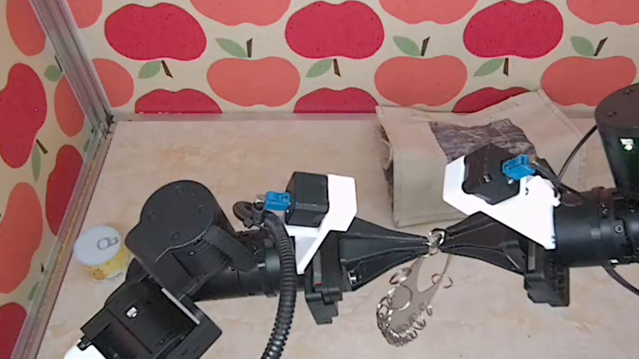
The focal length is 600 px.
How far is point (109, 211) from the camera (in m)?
1.105
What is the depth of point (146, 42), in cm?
115.5
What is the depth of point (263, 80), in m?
1.221
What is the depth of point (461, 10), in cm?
110.1
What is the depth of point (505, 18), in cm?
112.1
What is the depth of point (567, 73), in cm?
119.6
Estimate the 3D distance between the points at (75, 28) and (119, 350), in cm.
84.9
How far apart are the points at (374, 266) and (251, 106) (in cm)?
82.7
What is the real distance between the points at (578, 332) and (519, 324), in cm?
9.1
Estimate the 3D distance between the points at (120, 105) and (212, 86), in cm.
21.5
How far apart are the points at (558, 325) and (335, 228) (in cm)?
64.2
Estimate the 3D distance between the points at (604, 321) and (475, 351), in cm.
21.1
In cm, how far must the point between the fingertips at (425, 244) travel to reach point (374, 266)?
4.8
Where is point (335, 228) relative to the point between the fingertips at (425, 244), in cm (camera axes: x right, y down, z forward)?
-7.4, -2.1, -7.2
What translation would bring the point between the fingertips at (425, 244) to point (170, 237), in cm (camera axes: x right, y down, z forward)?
-19.1, -1.5, -8.3
